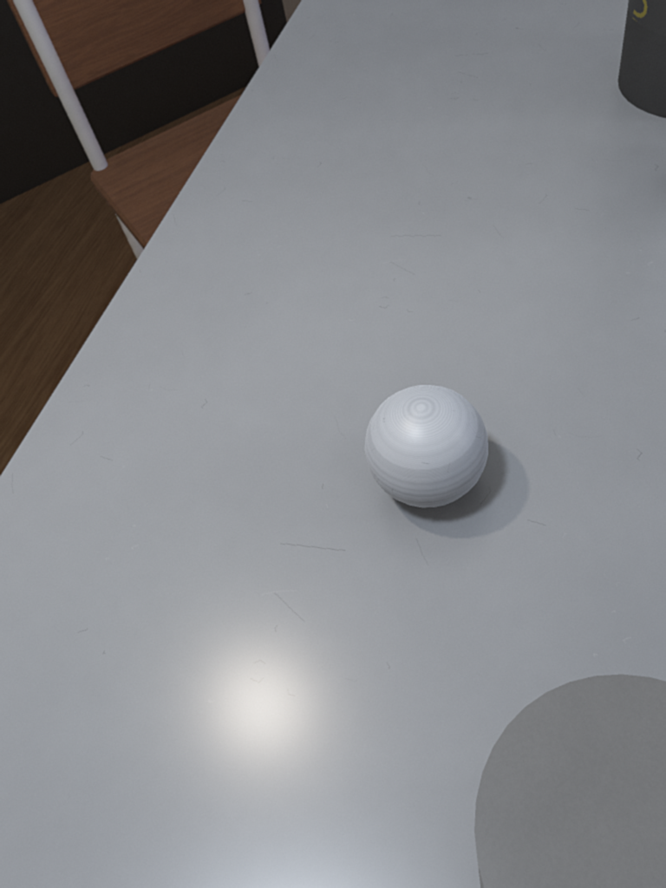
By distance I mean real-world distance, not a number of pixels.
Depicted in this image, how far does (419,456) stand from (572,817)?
0.408ft

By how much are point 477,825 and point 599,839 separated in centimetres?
2.1

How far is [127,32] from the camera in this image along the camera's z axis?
1.281 m

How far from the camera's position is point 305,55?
1.622 ft

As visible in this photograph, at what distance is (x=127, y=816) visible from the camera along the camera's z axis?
0.221 meters

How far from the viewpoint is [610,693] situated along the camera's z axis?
142mm

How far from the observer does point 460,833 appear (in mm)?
203

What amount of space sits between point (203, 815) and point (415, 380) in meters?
0.177

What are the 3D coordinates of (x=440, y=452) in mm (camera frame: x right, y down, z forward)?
(34, 3, 236)

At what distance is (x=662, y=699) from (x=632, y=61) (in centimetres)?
35.9

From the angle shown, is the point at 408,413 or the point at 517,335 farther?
the point at 517,335

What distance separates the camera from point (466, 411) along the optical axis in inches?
9.61

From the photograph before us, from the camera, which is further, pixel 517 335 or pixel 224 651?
pixel 517 335

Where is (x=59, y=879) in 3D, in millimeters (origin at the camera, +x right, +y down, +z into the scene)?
(-80, 127, 214)

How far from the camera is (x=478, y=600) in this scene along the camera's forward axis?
0.243m

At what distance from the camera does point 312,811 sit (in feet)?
0.700

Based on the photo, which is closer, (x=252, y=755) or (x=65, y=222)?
(x=252, y=755)
